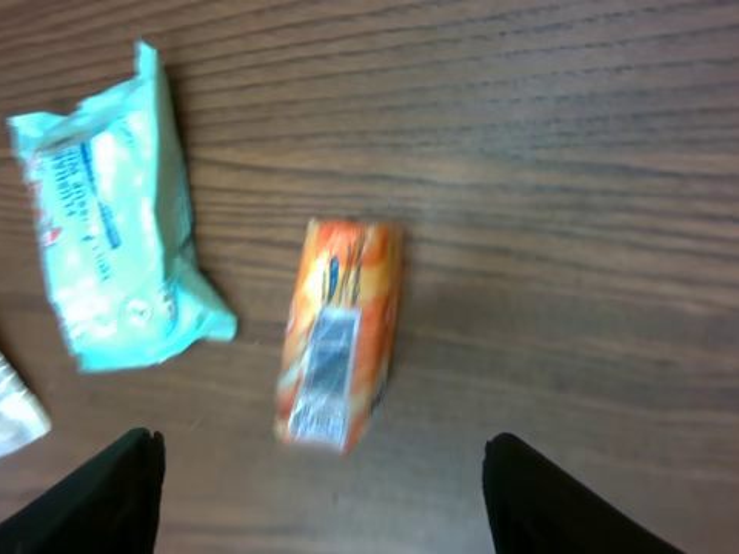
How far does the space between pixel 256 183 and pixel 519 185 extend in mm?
106

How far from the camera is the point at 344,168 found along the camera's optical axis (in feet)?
0.665

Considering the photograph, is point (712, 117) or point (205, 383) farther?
point (205, 383)

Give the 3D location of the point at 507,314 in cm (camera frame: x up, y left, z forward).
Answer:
(-1.4, -5.2, 19.6)

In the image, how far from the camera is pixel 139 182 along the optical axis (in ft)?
0.614

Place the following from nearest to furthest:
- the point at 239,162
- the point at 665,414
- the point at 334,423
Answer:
the point at 334,423 < the point at 665,414 < the point at 239,162

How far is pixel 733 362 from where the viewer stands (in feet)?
0.597

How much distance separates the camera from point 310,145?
205 mm

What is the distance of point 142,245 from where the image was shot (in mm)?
190

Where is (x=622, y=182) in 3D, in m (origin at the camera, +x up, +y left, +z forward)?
(0.034, -0.090, 0.184)

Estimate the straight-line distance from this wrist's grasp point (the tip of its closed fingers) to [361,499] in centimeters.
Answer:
13.4

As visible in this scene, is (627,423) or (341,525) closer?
(627,423)

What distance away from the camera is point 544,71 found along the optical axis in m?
0.185

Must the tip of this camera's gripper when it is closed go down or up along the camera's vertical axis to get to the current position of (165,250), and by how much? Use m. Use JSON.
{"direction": "up", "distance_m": 0.045}

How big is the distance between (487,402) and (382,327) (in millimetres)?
66

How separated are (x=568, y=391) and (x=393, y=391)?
6.7 centimetres

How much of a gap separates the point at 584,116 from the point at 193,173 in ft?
0.520

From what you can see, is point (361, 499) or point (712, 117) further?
point (361, 499)

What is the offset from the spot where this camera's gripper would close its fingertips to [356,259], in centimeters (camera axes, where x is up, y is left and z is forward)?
(4.0, -0.3, 5.6)

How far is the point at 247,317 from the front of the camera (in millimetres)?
217

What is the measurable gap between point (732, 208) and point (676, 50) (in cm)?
5.7

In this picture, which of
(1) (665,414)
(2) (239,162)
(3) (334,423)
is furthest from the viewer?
(2) (239,162)

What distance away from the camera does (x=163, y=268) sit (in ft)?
0.629

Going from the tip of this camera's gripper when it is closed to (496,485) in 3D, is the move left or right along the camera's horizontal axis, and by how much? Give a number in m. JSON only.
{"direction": "right", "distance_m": 0.030}

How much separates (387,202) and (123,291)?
112 mm

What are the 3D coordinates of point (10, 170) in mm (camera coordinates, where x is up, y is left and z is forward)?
(53, 179, 235)

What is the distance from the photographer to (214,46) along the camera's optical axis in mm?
208
